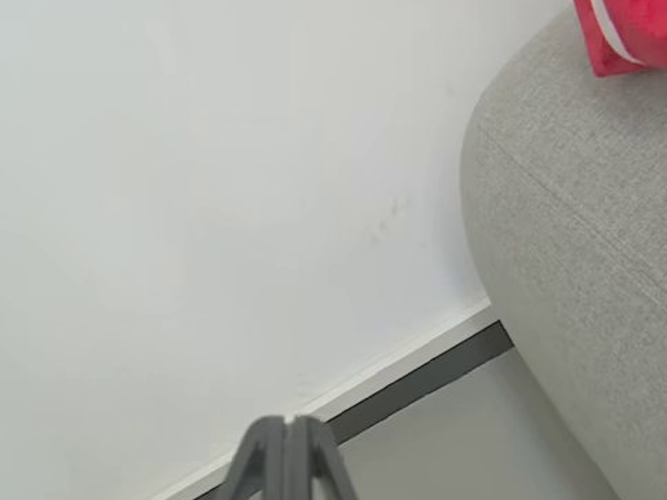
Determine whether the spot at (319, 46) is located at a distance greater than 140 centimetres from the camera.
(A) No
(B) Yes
A
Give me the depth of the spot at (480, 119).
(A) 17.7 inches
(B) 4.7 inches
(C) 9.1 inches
A
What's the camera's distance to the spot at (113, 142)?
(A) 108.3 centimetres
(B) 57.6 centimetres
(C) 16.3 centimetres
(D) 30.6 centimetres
B
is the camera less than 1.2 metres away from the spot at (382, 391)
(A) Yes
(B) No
A
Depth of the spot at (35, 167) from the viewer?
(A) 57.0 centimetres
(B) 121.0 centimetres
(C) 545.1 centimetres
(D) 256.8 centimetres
A
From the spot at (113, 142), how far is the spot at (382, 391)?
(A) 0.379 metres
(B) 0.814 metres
A
